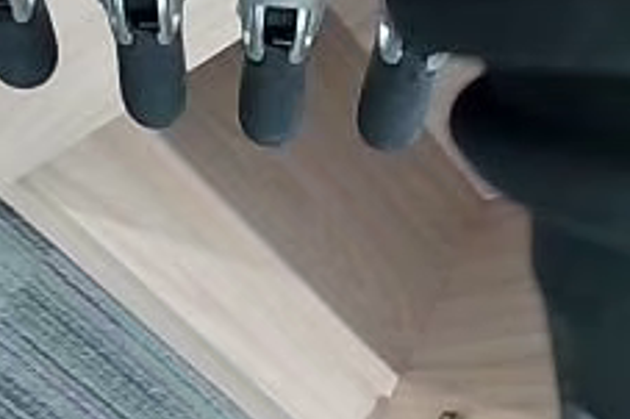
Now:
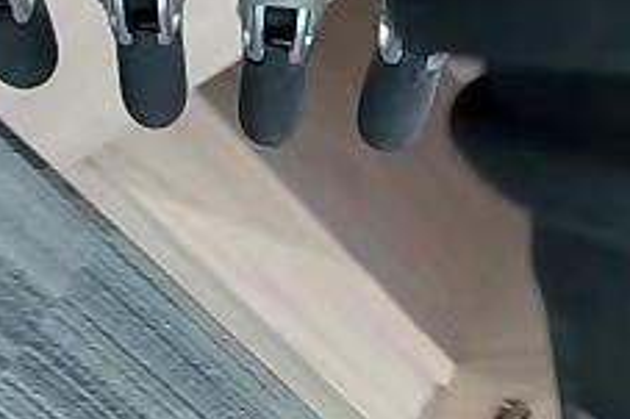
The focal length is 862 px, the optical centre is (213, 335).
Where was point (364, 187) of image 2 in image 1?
[305, 204]
